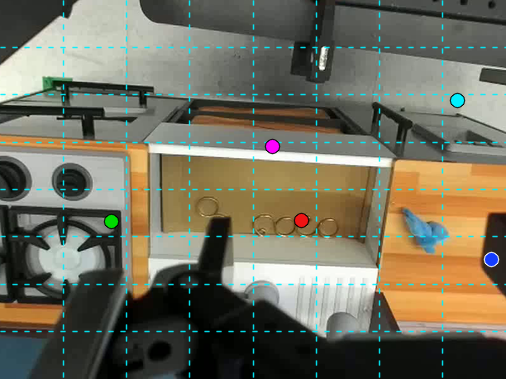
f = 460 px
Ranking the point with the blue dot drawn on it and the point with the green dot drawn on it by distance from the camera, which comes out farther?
The point with the green dot drawn on it is further.
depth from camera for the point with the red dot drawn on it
Close to 76.7 centimetres.
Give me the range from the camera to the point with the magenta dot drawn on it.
It's about 65.9 centimetres away.
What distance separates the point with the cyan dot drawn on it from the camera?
Looks like 118.5 centimetres.
